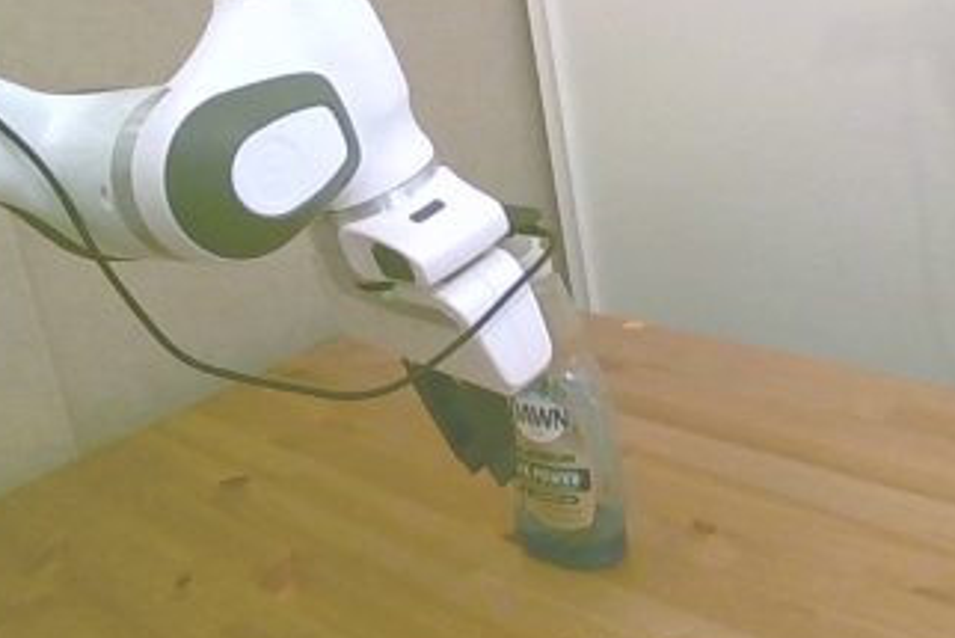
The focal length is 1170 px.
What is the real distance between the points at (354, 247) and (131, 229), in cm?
11.8
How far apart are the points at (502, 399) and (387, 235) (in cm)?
14.5
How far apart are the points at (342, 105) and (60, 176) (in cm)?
15.3
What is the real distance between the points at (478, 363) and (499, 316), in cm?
3.8
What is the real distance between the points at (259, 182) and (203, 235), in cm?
3.7
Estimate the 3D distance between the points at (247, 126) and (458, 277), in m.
0.14
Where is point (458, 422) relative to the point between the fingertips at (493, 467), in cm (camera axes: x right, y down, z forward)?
-2.3, -3.0, -0.1
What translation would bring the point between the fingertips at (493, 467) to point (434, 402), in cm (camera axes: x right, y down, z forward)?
-3.7, -4.5, -1.0
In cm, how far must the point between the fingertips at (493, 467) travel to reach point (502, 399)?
7.1
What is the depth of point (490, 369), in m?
0.66
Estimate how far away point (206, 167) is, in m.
0.56
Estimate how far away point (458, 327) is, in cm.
66.3
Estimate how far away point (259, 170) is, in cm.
57.6
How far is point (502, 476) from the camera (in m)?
0.74
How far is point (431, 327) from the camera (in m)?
0.69
